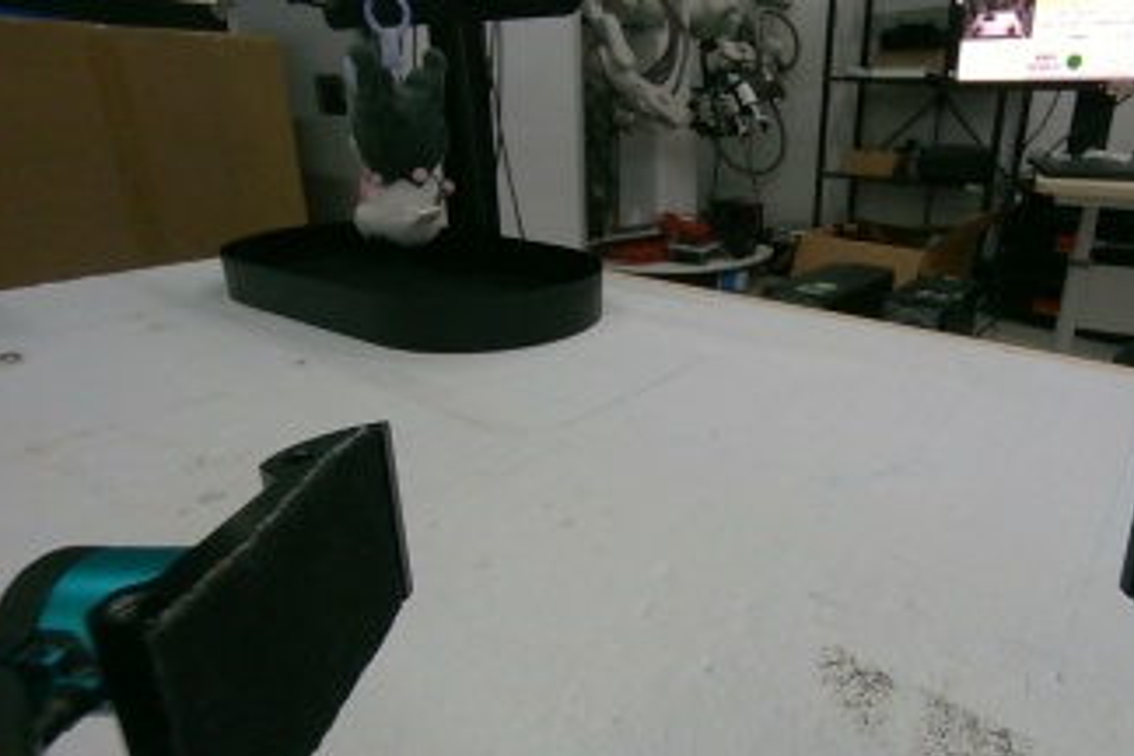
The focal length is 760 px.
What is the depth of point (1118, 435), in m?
0.320
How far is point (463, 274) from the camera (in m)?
0.572
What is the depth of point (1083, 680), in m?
0.187
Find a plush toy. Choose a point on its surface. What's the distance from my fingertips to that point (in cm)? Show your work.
Where the fingertips would meet: at (742, 463), depth ~ 11.2 cm
Plush toy: at (400, 141), depth ~ 50.6 cm
Ahead = object depth - fingertip depth = 50.6 - 11.2 = 39.4 cm
Right of the fingertips ~ -19.6 cm
Down from the fingertips ~ -19.2 cm
Total distance = sqrt(ahead**2 + right**2 + down**2) = sqrt(39.4**2 + (-19.6)**2 + (-19.2)**2) = 48.0 cm
